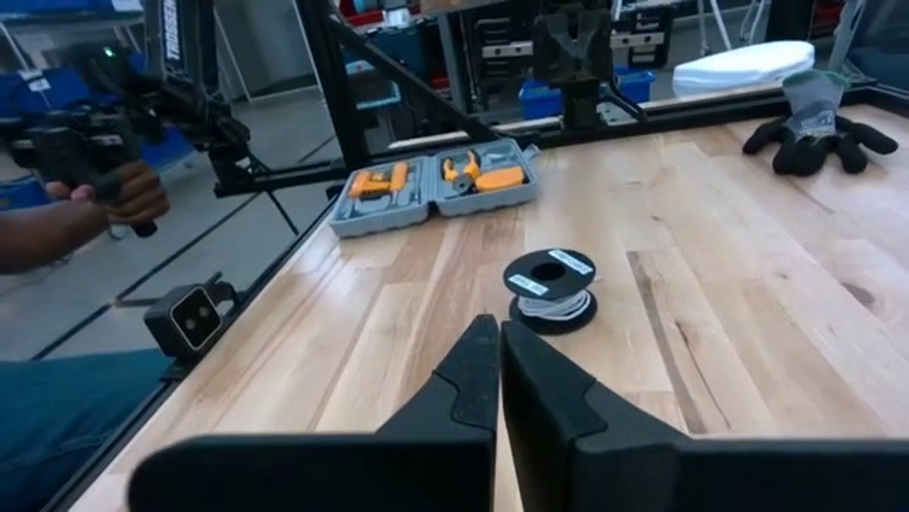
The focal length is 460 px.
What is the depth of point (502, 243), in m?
0.462
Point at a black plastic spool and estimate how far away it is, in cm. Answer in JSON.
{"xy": [537, 265], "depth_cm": 34.9}
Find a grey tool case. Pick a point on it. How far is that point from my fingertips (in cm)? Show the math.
Where the fingertips would meet: pixel (501, 336), depth: about 10.9 cm
Grey tool case: pixel (387, 211), depth: about 53.6 cm
Ahead = object depth - fingertip depth = 53.6 - 10.9 = 42.7 cm
Right of the fingertips: about -9.2 cm
Down from the fingertips: about -7.3 cm
Distance = sqrt(ahead^2 + right^2 + down^2) = sqrt(42.7^2 + (-9.2)^2 + (-7.3)^2) = 44.3 cm
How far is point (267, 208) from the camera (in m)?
3.069
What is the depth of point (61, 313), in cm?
229.8
